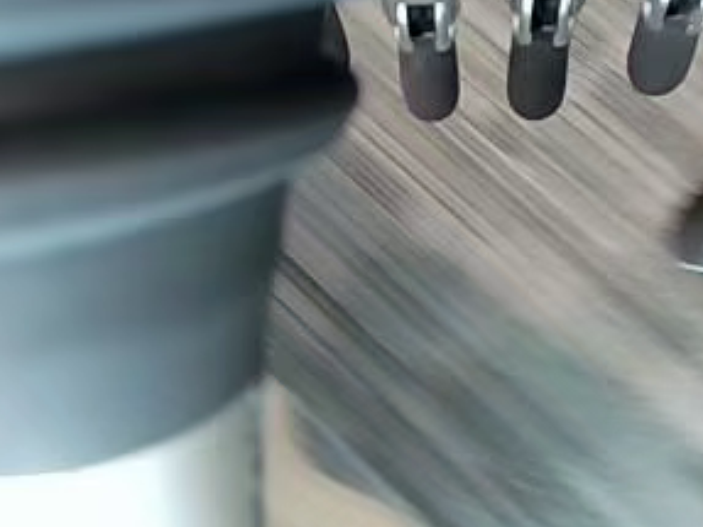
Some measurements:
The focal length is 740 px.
Is the spot at (449, 295) nearer than 150 cm to the camera or not?
yes

Can you tell if the spot at (113, 506) is closer to the camera than the spot at (579, 74)?
yes

What's the 3D distance the spot at (113, 506) to the spot at (79, 427)? (in centimeters)
1.1

Quick one: the spot at (361, 158) or the spot at (50, 408), which is farther out from the camera?
spot at (361, 158)

